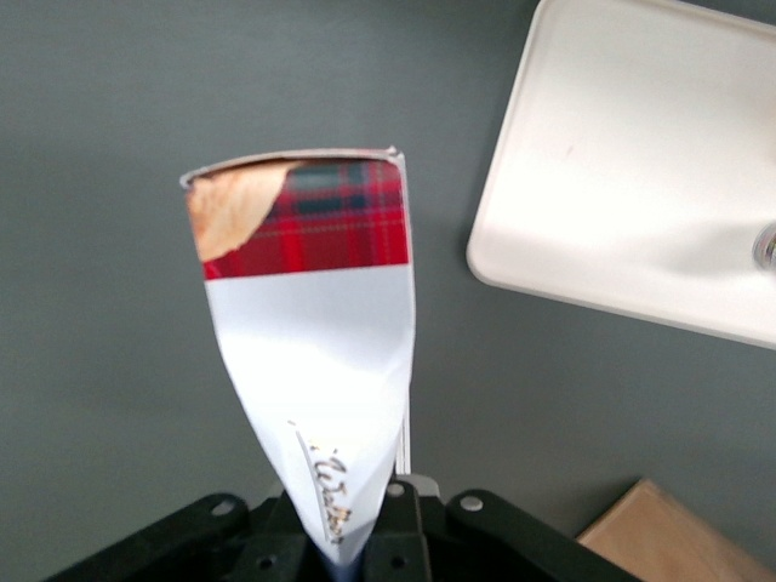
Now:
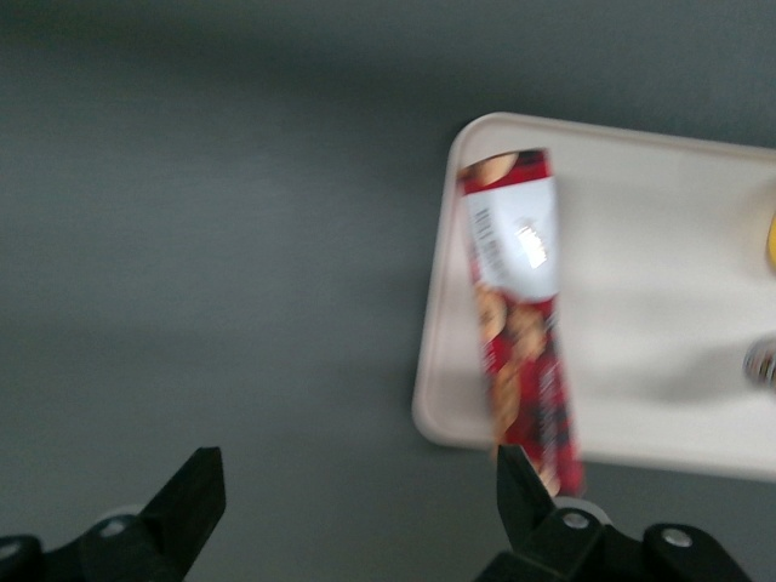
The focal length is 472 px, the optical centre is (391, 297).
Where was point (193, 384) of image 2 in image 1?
hidden
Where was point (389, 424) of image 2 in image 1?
[439, 269]
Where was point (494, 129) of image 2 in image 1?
out of view
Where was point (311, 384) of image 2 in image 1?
hidden
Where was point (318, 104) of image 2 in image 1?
out of view
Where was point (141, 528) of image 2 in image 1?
on the gripper
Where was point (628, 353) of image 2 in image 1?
[656, 225]
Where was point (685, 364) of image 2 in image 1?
[704, 240]
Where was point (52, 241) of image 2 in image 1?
[155, 65]
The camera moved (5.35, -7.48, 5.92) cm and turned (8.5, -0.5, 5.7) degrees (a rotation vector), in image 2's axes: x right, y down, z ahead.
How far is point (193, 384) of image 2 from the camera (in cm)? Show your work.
Same point in image 1: hidden, so can't triangulate
Depth by eye ≈ 40.0 cm
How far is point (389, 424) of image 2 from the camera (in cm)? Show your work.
Same point in image 1: (439, 269)
Lens distortion: small
Without the rotation = (439, 269) rotated by (-8.5, 0.5, -5.7) degrees = (444, 334)
Disparity in y = 334 - 424 = -90 px
Pixels from centre = 334 - 297 = 37 px
Depth = (focal length · move down - pixels from centre · move ahead) / disparity = (472 · (-7.48) - 37 · 5.92) / (-90) = (-3530.56 - 219.04) / (-90) = -3749.6 / (-90) = 41.7 cm
